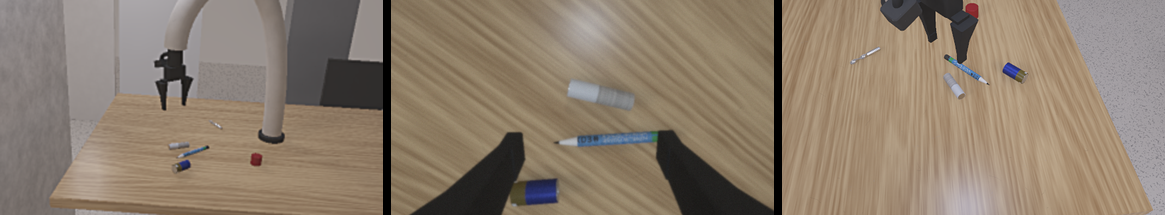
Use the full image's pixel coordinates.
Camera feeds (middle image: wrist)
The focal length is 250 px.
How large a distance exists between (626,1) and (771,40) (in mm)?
148

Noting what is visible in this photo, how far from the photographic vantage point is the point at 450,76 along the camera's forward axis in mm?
247

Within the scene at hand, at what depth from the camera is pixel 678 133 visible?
0.270 metres

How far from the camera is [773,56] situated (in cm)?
23.7

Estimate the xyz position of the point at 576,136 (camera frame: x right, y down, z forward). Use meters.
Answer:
(-0.006, 0.031, 0.268)

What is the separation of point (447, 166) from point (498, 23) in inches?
6.87

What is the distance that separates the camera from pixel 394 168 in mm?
289

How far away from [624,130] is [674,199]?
0.114 m

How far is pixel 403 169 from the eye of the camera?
0.290 meters

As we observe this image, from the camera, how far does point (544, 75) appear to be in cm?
24.6

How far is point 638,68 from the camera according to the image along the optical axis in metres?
0.243

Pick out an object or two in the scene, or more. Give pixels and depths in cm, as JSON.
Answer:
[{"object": "marker", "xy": [610, 139], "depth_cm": 26.1}, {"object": "battery", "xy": [601, 94], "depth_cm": 23.5}]

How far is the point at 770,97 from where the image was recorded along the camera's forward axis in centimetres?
25.4

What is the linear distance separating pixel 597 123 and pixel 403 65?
0.663ft

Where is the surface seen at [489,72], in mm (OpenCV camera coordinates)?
(-93, -35, 246)
